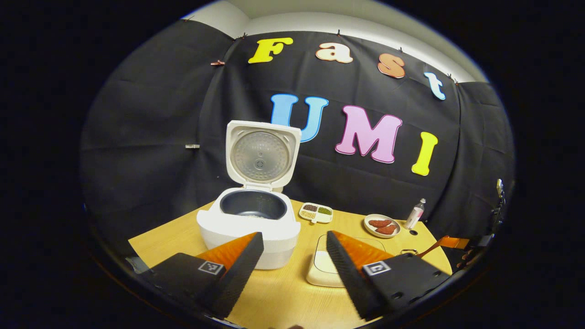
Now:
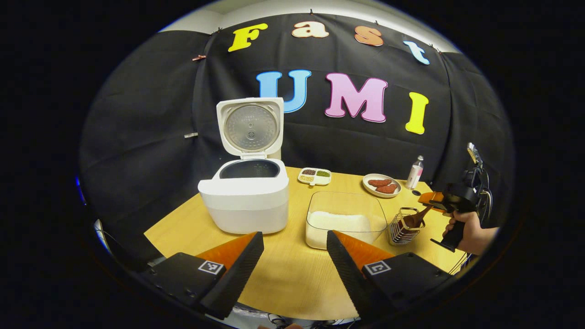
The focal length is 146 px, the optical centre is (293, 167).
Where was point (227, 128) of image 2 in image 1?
[234, 152]
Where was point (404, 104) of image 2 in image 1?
[414, 145]
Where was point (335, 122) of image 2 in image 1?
[343, 159]
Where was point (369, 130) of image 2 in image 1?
[376, 170]
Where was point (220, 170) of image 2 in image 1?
[221, 198]
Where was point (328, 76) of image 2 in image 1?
[345, 108]
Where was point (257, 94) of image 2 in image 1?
[269, 117]
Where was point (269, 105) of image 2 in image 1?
[285, 135]
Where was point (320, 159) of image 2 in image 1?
[323, 195]
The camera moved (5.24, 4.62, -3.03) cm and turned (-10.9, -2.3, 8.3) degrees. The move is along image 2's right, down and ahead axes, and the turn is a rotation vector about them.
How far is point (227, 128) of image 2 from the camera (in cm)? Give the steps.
Match in image 1: (234, 152)
Lens distortion: too large to triangulate
Depth by eye ≈ 48.2 cm
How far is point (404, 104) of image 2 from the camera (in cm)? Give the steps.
Match in image 1: (414, 145)
Lens distortion: too large to triangulate
Depth by eye ≈ 56.6 cm
